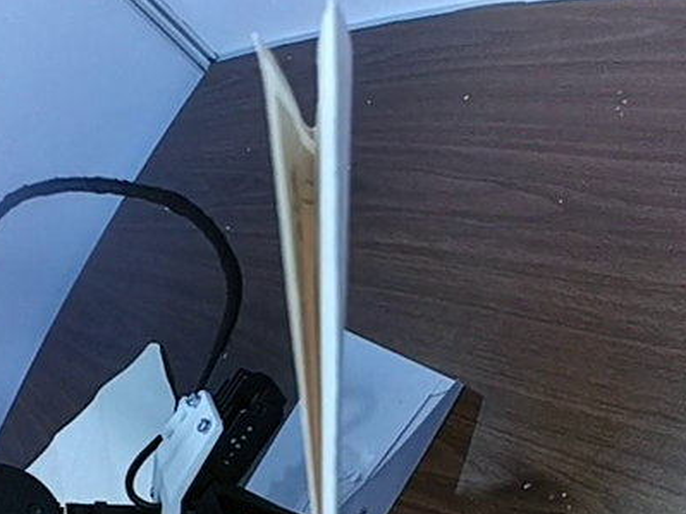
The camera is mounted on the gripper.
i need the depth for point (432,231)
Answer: 432 mm
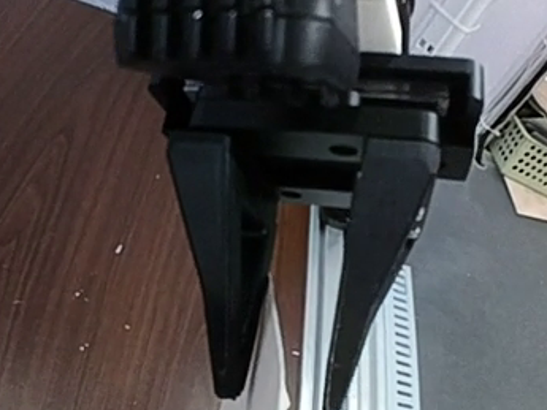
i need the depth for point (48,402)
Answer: 354 mm
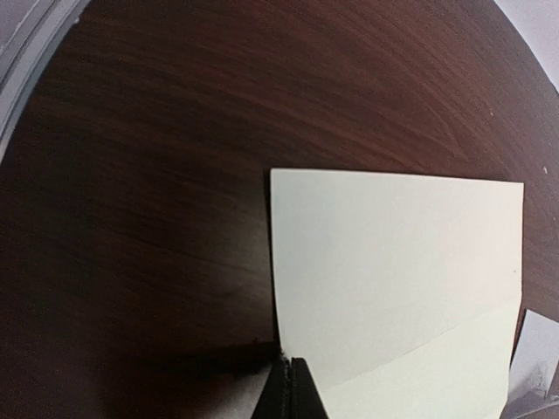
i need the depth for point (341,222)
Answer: 111 mm
